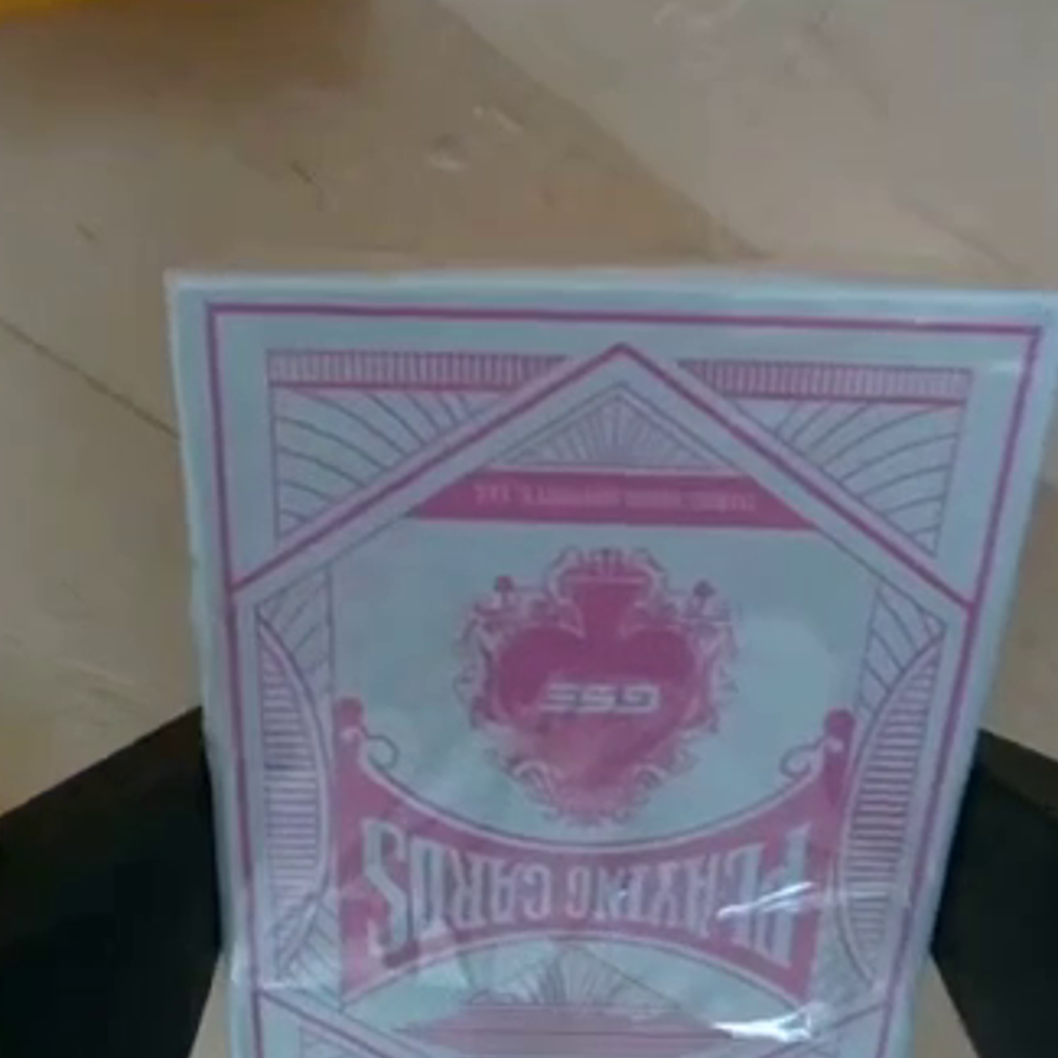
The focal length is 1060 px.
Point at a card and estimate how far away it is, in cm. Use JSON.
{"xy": [613, 509], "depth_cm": 7.9}
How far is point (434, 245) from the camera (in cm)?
9.0
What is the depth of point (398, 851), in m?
0.090
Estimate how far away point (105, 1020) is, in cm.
7.3
